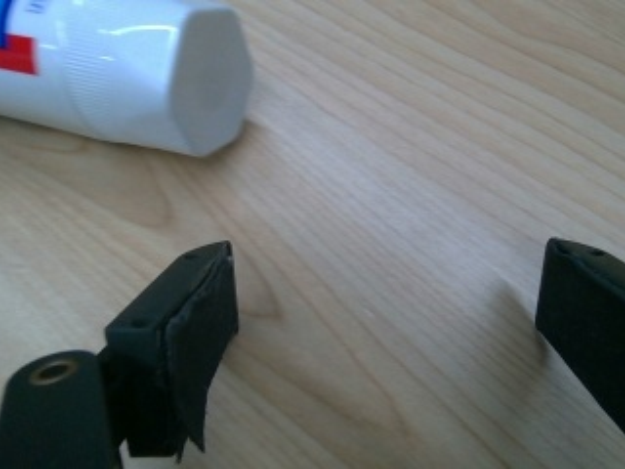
the surface at (375, 237) camera distance (centimetres): 11.6
the surface at (508, 350) z-depth (centimetres): 10.4
distant one of the surface at (606, 42), the surface at (0, 317): surface at (606, 42)
camera range to the surface at (237, 430) (centimetres): 10.2
camera range to the surface at (166, 303) (centimetres): 6.8
the surface at (497, 188) / the surface at (237, 430) distance (centimetres): 9.5
